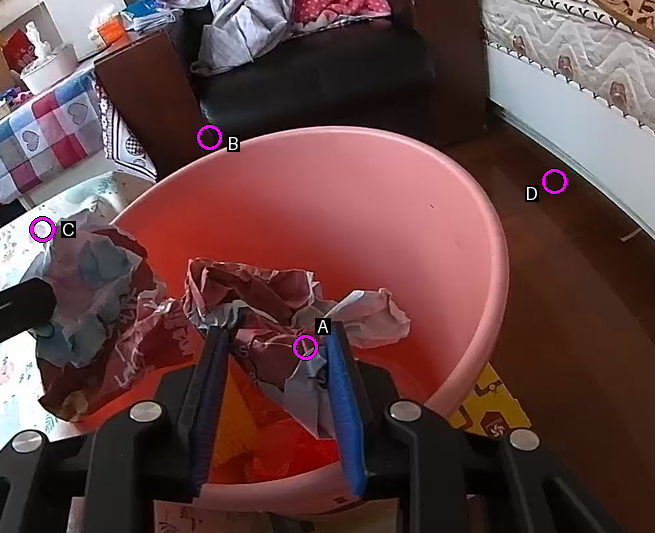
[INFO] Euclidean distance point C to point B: 57.8 cm
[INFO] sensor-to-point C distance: 32.2 cm
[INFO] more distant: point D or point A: Point D
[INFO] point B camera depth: 84.1 cm
